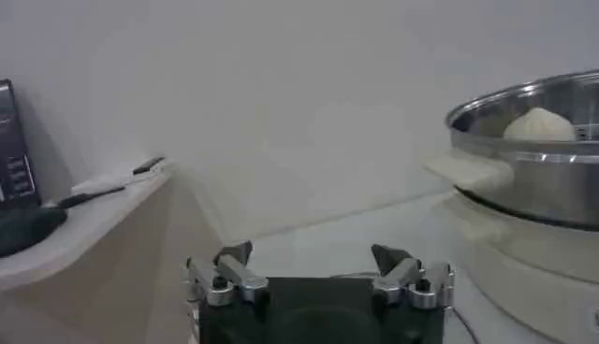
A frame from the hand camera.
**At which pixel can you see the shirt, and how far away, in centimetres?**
The camera can't see the shirt from here.

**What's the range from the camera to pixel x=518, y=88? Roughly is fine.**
43 centimetres

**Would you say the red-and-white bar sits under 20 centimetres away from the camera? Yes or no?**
I'd need a view that shows the red-and-white bar, and this one doesn't.

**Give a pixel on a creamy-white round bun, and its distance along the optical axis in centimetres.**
x=537, y=123, 38 centimetres

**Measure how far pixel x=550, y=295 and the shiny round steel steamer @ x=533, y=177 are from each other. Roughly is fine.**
13 centimetres

